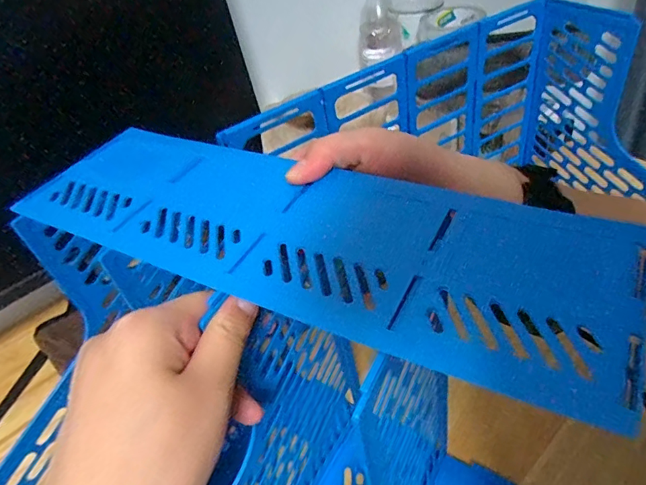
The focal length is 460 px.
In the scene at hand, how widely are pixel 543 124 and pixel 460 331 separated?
1.214ft

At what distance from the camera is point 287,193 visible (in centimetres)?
24.8

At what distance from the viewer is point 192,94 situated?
508 mm

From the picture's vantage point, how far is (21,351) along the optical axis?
0.539m

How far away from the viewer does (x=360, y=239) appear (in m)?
0.214

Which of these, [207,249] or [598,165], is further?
[598,165]

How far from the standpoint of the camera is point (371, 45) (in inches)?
25.62

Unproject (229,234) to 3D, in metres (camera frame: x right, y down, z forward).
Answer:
(-0.046, -0.004, 0.234)

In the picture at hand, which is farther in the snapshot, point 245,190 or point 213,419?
point 245,190

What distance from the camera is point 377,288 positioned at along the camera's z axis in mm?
192

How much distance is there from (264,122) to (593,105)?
0.302 meters

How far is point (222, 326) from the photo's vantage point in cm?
20.4

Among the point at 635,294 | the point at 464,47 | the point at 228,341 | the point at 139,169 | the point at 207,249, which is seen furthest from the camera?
the point at 464,47

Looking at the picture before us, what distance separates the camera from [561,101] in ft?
1.400

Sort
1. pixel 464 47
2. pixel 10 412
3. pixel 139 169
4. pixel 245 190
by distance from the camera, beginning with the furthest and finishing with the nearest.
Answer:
1. pixel 10 412
2. pixel 464 47
3. pixel 139 169
4. pixel 245 190

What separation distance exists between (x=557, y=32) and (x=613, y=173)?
14.3 centimetres

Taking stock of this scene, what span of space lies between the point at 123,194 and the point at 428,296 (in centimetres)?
18.8

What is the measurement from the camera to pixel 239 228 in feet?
0.774

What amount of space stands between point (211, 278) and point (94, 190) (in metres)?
0.119

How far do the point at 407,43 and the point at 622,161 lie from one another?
38.3 cm

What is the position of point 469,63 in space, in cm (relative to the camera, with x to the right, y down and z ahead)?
(12.8, -15.7, 39.3)

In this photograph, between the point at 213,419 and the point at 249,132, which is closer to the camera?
the point at 213,419

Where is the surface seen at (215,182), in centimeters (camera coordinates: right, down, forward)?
(-6.1, -3.5, 27.0)
